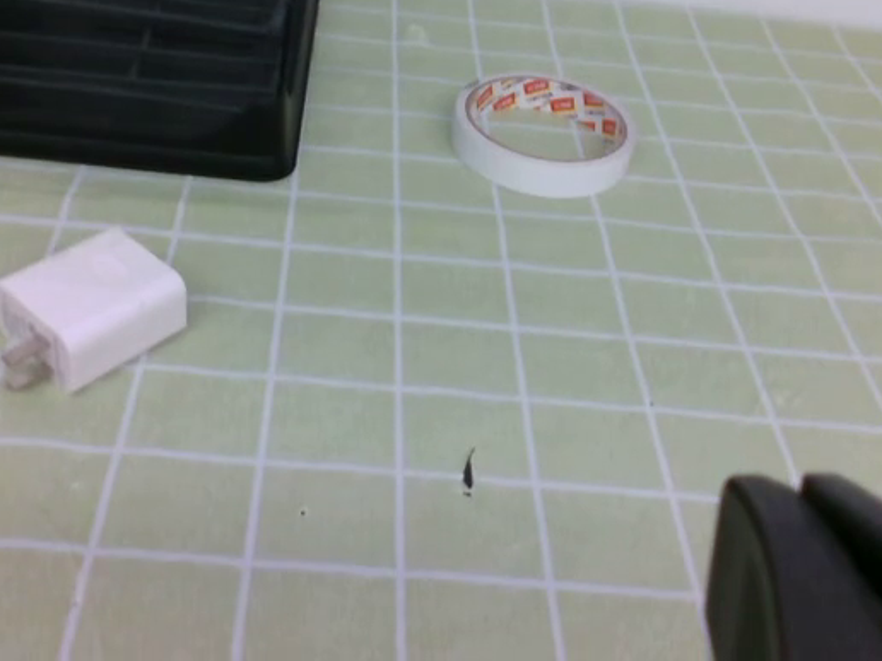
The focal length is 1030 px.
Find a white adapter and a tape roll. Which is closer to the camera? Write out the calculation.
White adapter: at (93, 306), depth ≈ 36.8 cm
Tape roll: at (498, 98), depth ≈ 55.1 cm
Depths: 36.8 < 55.1
Answer: white adapter
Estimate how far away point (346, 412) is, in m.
0.382
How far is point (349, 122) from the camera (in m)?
0.531
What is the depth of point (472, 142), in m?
0.510
